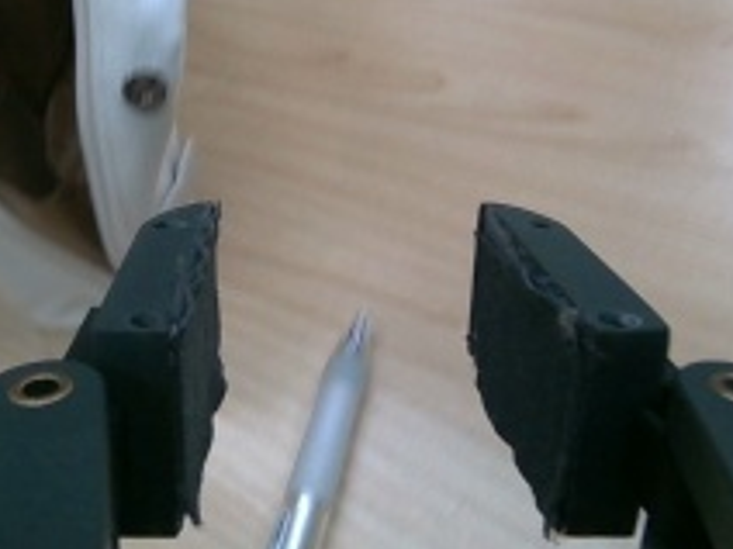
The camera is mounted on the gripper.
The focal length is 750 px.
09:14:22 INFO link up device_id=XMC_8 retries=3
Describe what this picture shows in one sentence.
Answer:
Two dark gripper jaws are open above a light wooden surface with a silver pen between them and a white item with a round metal stud at the upper left.
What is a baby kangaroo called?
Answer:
A joey
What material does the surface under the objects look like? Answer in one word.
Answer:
Wood
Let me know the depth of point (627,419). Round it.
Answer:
About 3 inches
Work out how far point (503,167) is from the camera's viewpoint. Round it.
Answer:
About 10 inches
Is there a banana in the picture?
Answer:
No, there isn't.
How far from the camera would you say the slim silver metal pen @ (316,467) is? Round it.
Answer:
About 7 inches
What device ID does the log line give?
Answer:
XMC_8
